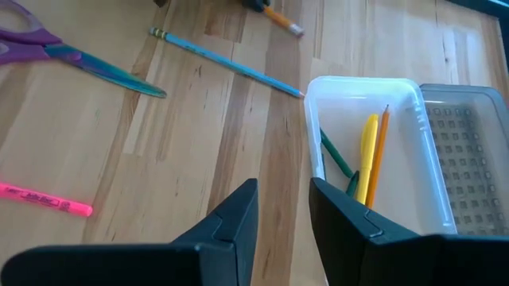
> Which vertical way does the arm shift, in its camera's picture, to aim straight at the blue pencil at pixel (226, 61)? Answer in JSON.
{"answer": "up"}
> how far forward along the gripper's pointing direction is the green pen at pixel (336, 159) relative to the finger tips
I need it in millimeters. Answer in JSON.
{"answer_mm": 160}
> For the next grasp on the green pen at pixel (336, 159), shift left or shift right? Answer in JSON.
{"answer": "right"}
> What's the depth of the blue pencil at pixel (226, 61) in this frame? I need it in millimeters. Answer in JSON.
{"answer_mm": 288}
> Looking at the gripper, is the blue pencil at pixel (226, 61) off to its left or its right? Answer in JSON.
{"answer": "left"}
